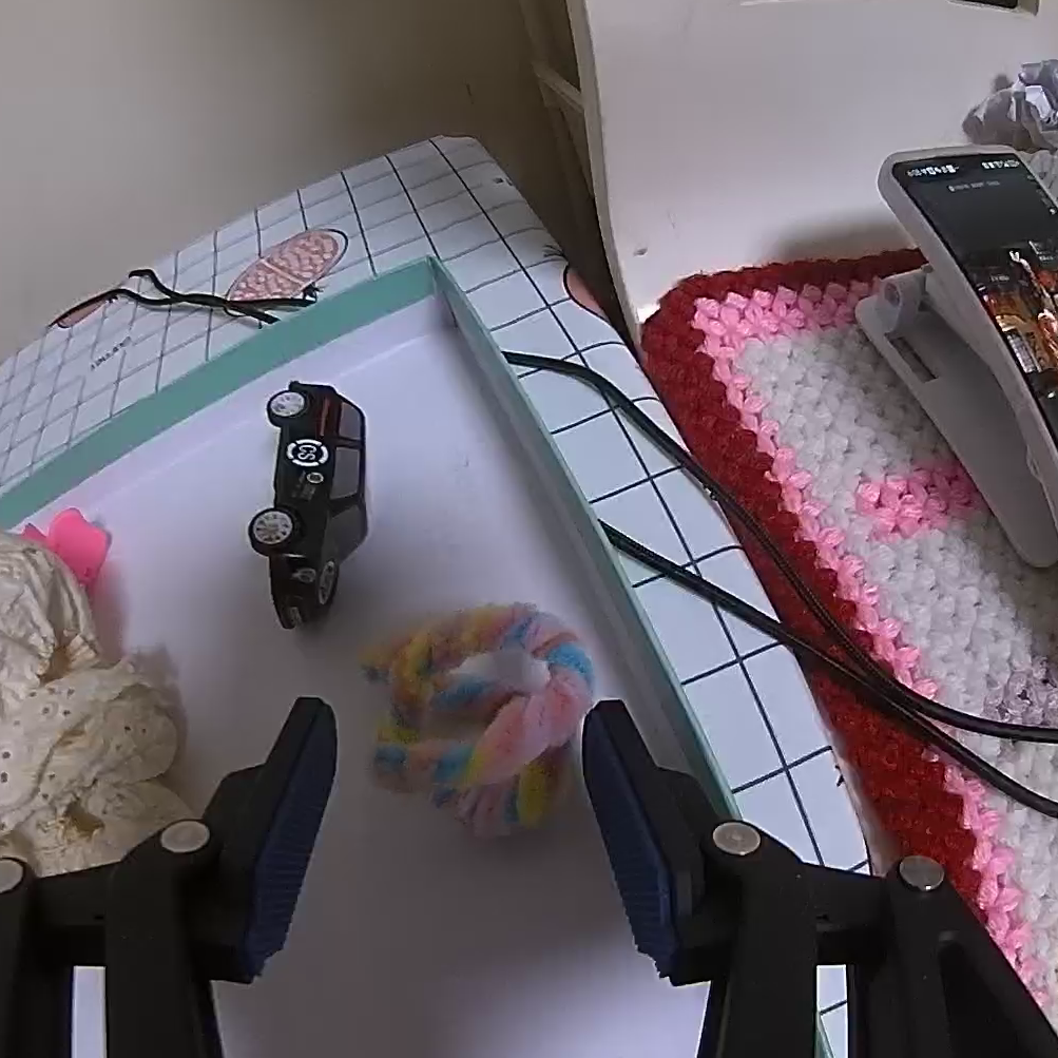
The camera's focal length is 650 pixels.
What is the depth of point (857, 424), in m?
0.18
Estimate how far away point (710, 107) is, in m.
0.15
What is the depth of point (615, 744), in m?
0.10
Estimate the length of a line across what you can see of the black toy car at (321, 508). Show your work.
Actual size ≈ 2.6 cm
Endpoints: (273, 501), (366, 515)
Size in pixels = √((366 - 273)² + (515 - 501)²) = 94 px
